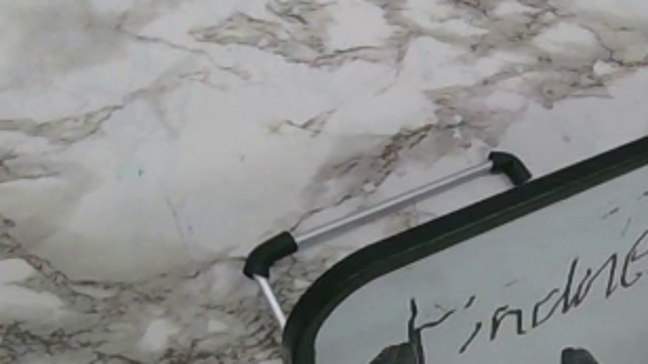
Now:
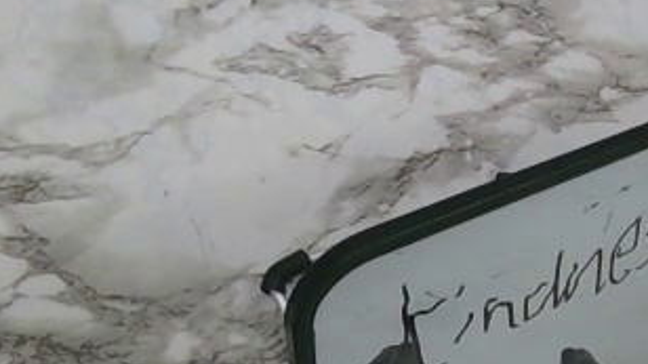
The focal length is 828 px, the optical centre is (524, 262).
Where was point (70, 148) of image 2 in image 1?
[36, 123]
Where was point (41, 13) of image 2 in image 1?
out of view
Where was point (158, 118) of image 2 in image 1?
[131, 92]
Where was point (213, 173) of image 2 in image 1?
[190, 151]
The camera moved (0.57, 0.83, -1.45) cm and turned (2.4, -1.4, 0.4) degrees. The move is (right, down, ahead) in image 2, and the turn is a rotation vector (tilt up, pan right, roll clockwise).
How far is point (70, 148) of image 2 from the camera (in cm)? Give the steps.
In image 1: (36, 123)
Lens distortion: small
Corrected for the turn = (36, 123) rotated by (-2.4, 1.4, -0.4) degrees = (65, 163)
Shift in y = 163 - 148 = 15 px
Pixels from centre = 163 - 262 = -99 px
Depth = (focal length · move down - pixels from centre · move ahead) / shift = (828 · 0.83 - (-99) · (-1.45)) / 15 = (687.24 - 143.55) / 15 = 543.69 / 15 = 36.2 cm
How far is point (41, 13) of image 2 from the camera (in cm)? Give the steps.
In image 1: out of view, so can't triangulate
Depth by eye ≈ 38.3 cm
